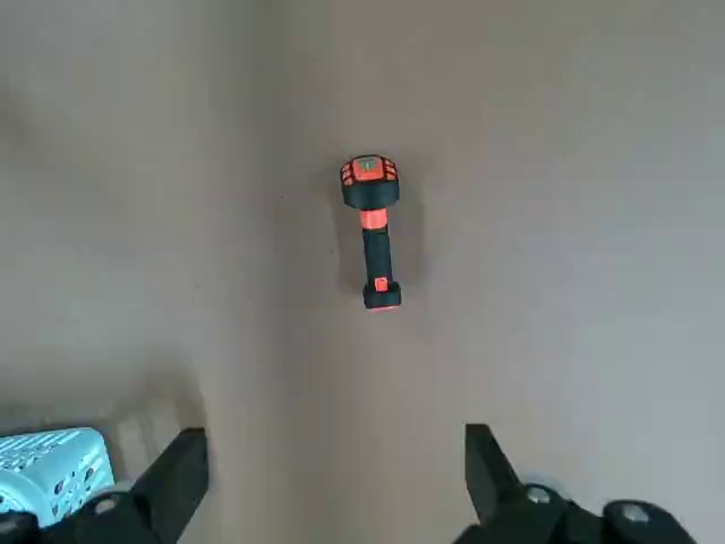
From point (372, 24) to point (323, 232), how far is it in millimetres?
274

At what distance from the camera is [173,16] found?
0.556 metres

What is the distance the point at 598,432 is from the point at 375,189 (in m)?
0.488

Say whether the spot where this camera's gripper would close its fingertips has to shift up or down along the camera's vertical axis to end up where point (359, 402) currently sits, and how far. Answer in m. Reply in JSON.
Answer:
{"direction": "down", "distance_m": 0.132}

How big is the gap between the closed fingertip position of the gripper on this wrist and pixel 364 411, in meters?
0.504

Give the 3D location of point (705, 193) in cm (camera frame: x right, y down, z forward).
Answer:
(46.1, -10.9, 58.8)

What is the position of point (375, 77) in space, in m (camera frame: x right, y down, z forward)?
(0.015, -0.255, 0.567)

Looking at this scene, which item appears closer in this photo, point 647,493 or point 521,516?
point 521,516

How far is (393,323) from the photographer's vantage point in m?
0.618

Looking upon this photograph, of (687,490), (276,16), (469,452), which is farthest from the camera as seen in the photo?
(687,490)

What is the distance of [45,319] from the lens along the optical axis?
0.617 metres

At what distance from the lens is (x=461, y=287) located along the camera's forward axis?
609 mm

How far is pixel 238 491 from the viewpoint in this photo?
2.157 feet

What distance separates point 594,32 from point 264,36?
0.422 m

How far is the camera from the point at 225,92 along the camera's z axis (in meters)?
0.570

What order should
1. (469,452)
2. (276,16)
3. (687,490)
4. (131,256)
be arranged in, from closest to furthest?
(469,452), (276,16), (131,256), (687,490)

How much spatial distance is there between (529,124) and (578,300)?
252mm

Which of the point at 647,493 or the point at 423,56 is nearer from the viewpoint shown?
the point at 423,56

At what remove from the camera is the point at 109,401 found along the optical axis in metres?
0.636

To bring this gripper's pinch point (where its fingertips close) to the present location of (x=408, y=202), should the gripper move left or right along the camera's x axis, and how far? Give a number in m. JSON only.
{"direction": "right", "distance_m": 0.068}

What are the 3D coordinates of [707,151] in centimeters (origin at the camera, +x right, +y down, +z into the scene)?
(45.7, -16.3, 57.9)

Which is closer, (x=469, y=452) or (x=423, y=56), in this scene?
(x=469, y=452)

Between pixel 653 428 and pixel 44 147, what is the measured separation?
942 millimetres

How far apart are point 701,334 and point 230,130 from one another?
0.713 meters

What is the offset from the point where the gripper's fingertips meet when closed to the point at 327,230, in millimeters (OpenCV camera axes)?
(-41, -114, 444)

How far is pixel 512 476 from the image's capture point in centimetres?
10.5

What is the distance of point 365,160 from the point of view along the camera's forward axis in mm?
544
